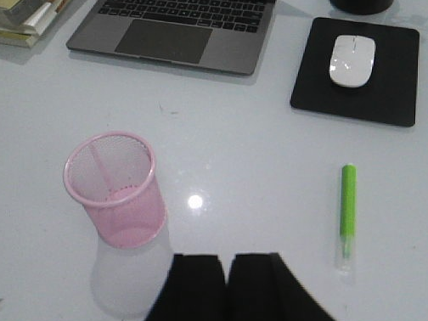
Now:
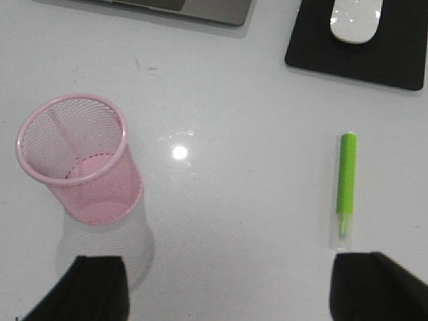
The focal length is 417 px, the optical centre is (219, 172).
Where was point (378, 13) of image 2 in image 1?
[371, 60]
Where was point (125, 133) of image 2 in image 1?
[153, 165]
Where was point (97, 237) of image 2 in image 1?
[126, 259]
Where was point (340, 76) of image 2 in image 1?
[339, 115]
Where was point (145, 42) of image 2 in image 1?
[167, 91]
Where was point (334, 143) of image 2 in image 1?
[336, 174]
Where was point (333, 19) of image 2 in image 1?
[332, 67]
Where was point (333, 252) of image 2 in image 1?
[338, 271]
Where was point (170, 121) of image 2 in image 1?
[190, 157]
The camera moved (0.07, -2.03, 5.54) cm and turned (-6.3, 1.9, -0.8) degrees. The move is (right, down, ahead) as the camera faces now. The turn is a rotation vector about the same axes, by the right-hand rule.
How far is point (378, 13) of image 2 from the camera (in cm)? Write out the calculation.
Same point in image 1: (371, 60)
Lens distortion: small
Without the rotation = (371, 60) rotated by (6.3, -1.9, 0.8) degrees = (363, 13)
Shift in x = 363 - 378 = -15 px
Pixels from centre = 363 - 219 = 144 px
Depth = (focal length * move right - pixels from centre * move ahead) / shift = (417 * 0.07 - 144 * 5.54) / (-15) = (29.19 - 797.76) / (-15) = -768.57 / (-15) = 51.2 cm
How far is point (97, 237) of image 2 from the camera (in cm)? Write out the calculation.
Same point in image 1: (126, 259)
Lens distortion: small
Without the rotation = (126, 259) rotated by (6.3, -1.9, 0.8) degrees = (112, 211)
Shift in y = 211 - 237 = -26 px
Pixels from centre = 211 - 172 = 39 px
Depth = (focal length * move down - pixels from centre * move ahead) / shift = (417 * (-2.03) - 39 * 5.54) / (-26) = (-846.51 - 216.06) / (-26) = -1062.57 / (-26) = 40.9 cm
